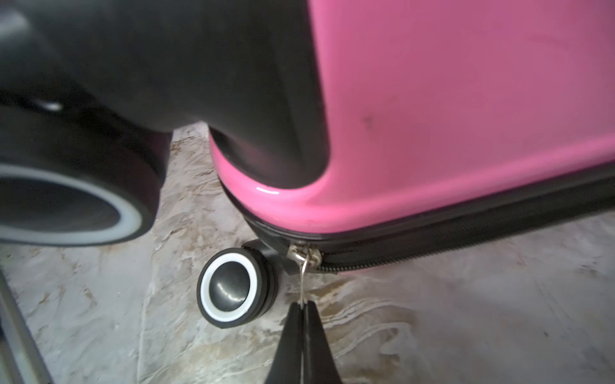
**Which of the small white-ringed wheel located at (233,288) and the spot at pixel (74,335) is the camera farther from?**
My answer is the spot at pixel (74,335).

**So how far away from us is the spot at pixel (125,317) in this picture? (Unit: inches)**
The camera is 8.7 in from the spot at pixel (125,317).

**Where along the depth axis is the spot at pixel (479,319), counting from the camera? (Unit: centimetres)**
The depth is 16.8 cm.

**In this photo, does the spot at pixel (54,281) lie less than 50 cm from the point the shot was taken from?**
Yes

